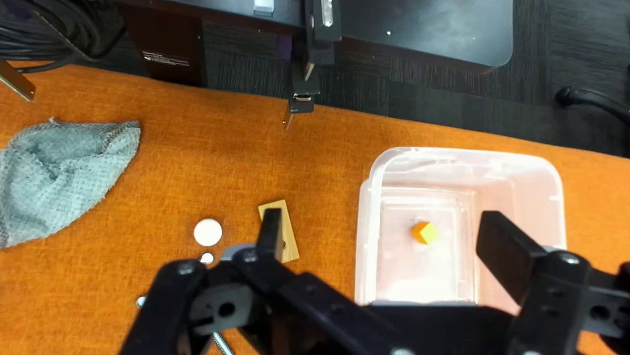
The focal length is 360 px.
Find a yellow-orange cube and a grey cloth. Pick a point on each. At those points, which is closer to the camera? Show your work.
Yellow-orange cube: at (425, 232), depth ≈ 54.1 cm
Grey cloth: at (63, 177), depth ≈ 45.3 cm
Depths: 45.3 < 54.1
Closer to the camera: grey cloth
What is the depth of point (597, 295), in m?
0.112
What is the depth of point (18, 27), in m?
0.317
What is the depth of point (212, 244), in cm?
48.7
